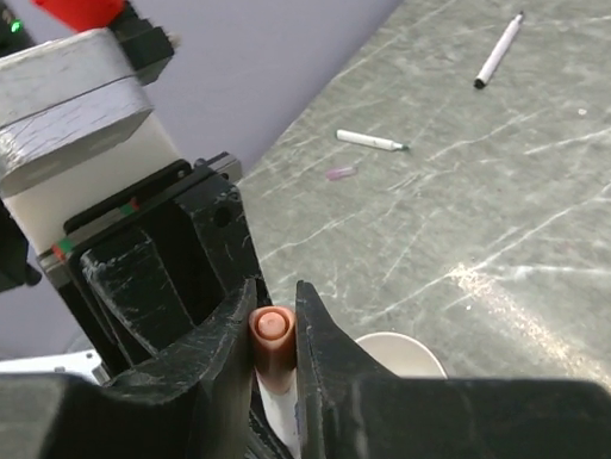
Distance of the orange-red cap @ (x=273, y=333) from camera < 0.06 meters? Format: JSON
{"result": false}
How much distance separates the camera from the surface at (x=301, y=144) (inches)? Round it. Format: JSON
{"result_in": 26}
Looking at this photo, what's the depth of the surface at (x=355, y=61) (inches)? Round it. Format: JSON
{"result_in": 27}
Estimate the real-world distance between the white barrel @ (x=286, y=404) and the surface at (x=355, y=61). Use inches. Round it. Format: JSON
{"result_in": 24}
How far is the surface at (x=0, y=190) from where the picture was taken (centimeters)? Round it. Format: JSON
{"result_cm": 12}
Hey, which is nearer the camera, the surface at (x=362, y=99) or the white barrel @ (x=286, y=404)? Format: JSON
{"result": "white barrel @ (x=286, y=404)"}
